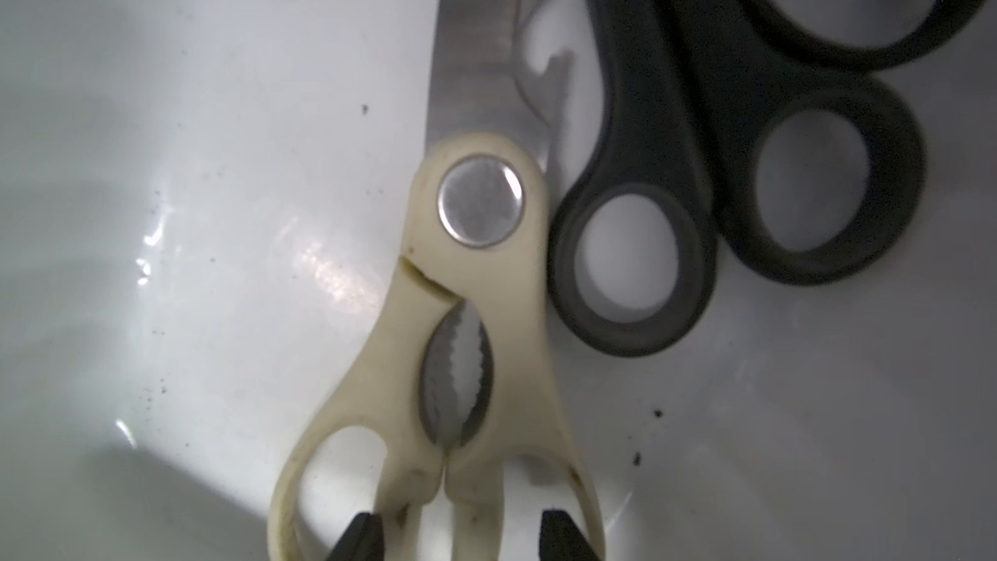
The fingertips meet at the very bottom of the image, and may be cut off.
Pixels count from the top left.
Q1. How far are the tips of the gripper jaws from the large cream-handled steel scissors at (524, 361) (cm)?
A1. 4.4cm.

